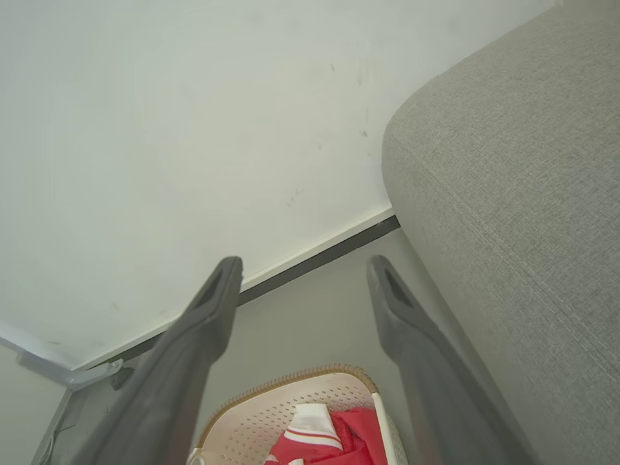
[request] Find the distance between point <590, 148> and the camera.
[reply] It's roughly 8.3 inches from the lens.
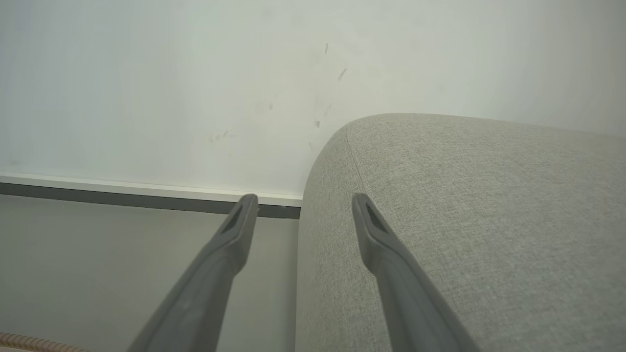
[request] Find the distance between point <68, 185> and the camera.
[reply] It's roughly 20.3 inches from the lens.
